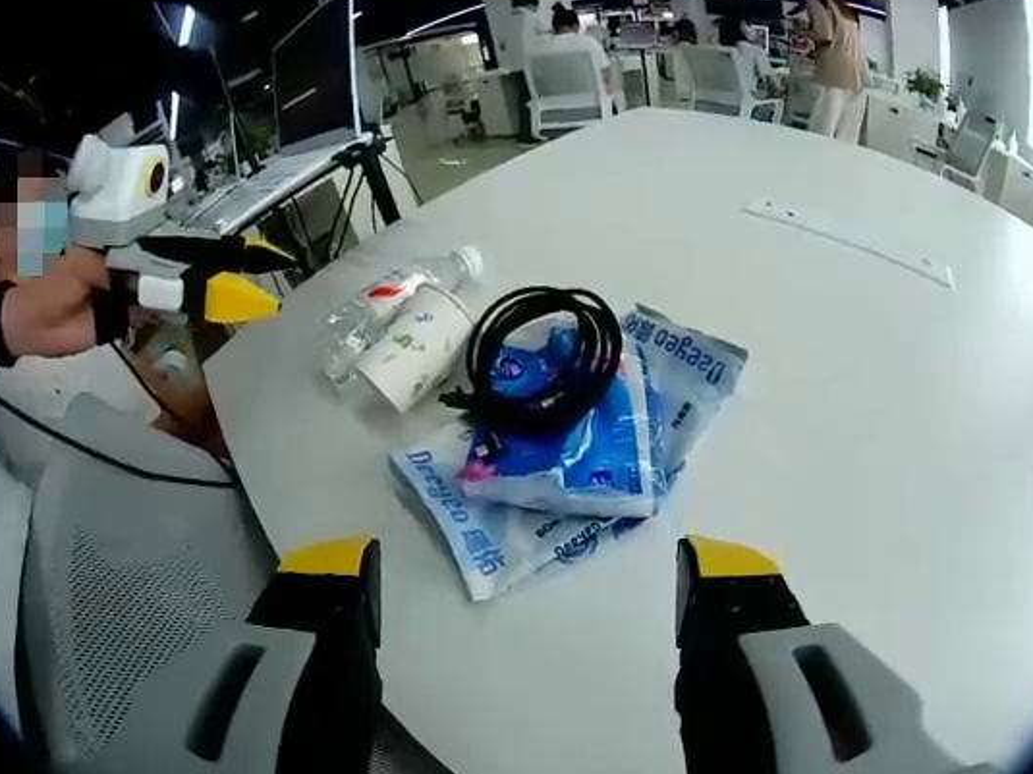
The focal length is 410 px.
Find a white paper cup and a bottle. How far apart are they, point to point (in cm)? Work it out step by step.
White paper cup: at (418, 348), depth ~ 26.7 cm
Bottle: at (354, 325), depth ~ 31.7 cm
Offset in the image plane ~ 7.1 cm
Depth offset = 31.7 - 26.7 = 5.0 cm
Straight-line distance = sqrt(offset in the image plane**2 + depth offset**2) = sqrt(7.1**2 + 5.0**2) = 8.7 cm
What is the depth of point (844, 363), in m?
0.23
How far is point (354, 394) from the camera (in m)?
0.32
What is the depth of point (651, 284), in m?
0.34
